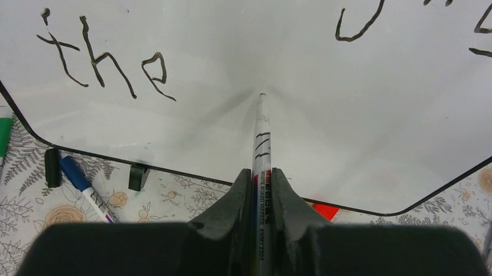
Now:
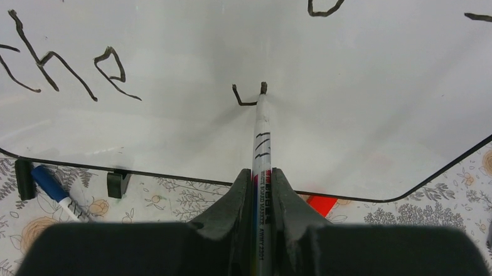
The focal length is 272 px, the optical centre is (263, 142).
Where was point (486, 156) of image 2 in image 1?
[482, 174]
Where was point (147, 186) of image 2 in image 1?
[164, 182]
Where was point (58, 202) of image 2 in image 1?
[81, 191]
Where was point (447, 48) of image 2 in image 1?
[450, 71]
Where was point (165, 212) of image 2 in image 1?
[179, 208]
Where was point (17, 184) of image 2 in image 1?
[45, 173]
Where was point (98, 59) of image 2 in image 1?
[146, 62]
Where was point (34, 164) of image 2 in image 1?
[62, 155]
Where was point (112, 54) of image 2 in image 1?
[158, 59]
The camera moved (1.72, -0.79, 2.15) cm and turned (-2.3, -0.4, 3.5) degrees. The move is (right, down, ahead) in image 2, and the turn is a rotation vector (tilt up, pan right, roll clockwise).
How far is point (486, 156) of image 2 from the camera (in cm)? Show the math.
Match in image 1: (482, 174)
Lens distortion: small
Corrected for the turn = (482, 174) rotated by (2.3, 0.4, -3.5) degrees = (486, 150)
Disparity in y = 150 − 156 = -6 px, too small to triangulate
Depth ≈ 38.5 cm
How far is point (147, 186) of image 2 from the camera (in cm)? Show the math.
Match in image 1: (164, 182)
Lens distortion: small
Corrected for the turn = (164, 182) rotated by (2.3, 0.4, -3.5) degrees = (169, 177)
Disparity in x = 169 − 147 = 22 px
Pixels from centre = 169 − 263 = -94 px
Depth = (focal length × move right − pixels from centre × move ahead) ÷ disparity = (272 × 1.72 − (-94) × 2.15) ÷ 22 = (467.84 − (-202.1)) ÷ 22 = 669.94 ÷ 22 = 30.5 cm
